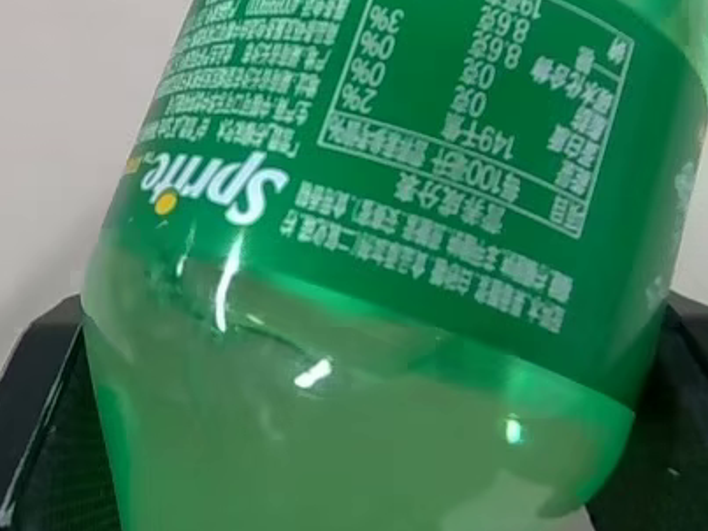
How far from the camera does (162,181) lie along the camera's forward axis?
0.202 feet

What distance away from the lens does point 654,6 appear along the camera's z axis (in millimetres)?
65

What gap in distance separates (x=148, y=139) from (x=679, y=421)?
0.192 ft

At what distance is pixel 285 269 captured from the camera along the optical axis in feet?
0.18

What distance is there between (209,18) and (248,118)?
0.01 metres

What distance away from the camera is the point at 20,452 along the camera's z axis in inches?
2.31

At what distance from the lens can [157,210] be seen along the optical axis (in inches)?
2.39

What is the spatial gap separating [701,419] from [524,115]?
0.109 feet

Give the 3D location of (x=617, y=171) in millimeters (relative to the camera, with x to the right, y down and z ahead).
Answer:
(23, -8, 63)

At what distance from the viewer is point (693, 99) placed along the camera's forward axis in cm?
6.8

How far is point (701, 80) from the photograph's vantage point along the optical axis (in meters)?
0.07

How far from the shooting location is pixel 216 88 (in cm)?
6.2

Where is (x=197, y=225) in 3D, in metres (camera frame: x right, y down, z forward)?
(-0.013, -0.003, 0.058)

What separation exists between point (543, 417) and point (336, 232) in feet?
0.08

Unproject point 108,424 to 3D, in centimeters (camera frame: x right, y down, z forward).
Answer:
(-2.4, 1.5, 6.5)

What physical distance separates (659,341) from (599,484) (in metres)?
0.02

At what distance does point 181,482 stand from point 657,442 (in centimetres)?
4.8

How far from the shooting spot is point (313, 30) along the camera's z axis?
2.36 inches
